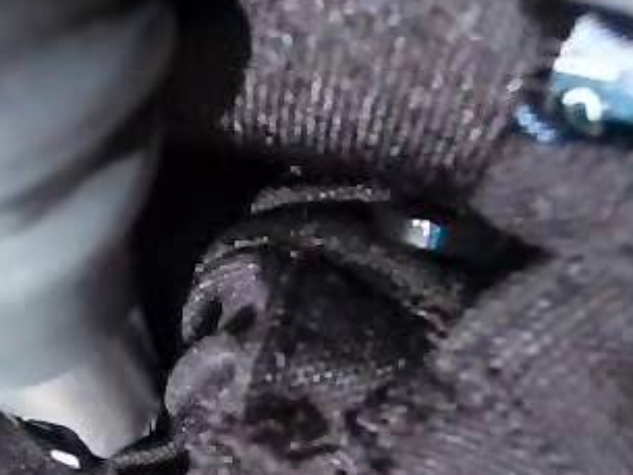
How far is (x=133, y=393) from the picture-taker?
0.076 m

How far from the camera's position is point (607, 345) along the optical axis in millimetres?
59

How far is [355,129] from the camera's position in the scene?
0.203ft

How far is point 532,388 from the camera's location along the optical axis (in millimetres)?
59

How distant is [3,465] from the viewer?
3.70 inches

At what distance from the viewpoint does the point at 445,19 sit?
6.0 cm

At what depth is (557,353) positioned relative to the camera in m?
0.059

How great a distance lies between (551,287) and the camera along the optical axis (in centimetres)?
6.0
